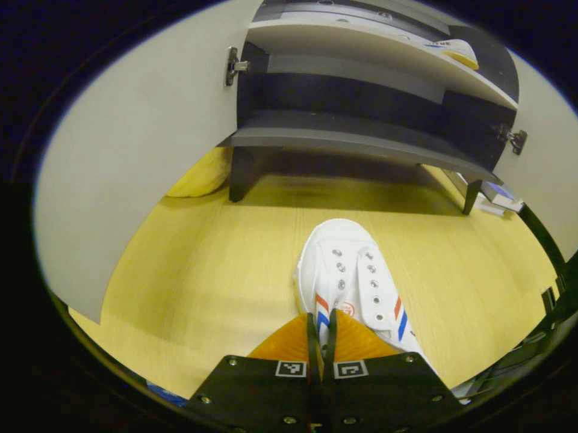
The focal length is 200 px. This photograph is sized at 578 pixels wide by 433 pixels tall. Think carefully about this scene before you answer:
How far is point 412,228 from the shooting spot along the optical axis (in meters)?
0.27

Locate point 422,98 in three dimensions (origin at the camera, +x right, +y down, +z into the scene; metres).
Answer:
(0.393, -0.428, 0.380)

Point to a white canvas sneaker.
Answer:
(351, 282)

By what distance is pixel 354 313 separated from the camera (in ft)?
0.42

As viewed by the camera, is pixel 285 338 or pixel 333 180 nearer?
pixel 285 338

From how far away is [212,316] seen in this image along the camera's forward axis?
0.17 m

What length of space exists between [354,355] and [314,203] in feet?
0.89

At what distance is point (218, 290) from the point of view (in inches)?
7.74

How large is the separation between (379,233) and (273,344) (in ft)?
0.79

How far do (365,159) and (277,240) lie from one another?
385 mm

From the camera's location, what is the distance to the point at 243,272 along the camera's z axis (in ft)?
0.71

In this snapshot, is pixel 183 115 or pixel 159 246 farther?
pixel 159 246

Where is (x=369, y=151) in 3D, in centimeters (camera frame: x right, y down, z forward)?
(10.3, -9.9, 22.4)

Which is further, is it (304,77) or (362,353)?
(304,77)

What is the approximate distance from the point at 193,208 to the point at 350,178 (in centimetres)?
31.7

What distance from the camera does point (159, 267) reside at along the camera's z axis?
21.4 centimetres

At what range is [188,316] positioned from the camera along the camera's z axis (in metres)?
0.17

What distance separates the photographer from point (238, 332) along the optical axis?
0.16 meters
